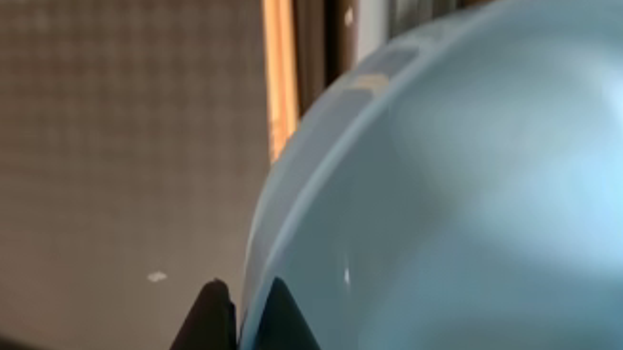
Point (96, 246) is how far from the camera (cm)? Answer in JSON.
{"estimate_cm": 38.0}
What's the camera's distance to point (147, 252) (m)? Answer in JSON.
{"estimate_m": 0.367}
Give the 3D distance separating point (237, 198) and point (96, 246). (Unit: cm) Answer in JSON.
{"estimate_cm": 11.0}
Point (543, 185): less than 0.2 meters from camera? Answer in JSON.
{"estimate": true}
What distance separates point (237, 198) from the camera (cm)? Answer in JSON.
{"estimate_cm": 33.4}
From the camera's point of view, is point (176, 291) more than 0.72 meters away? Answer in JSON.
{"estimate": false}
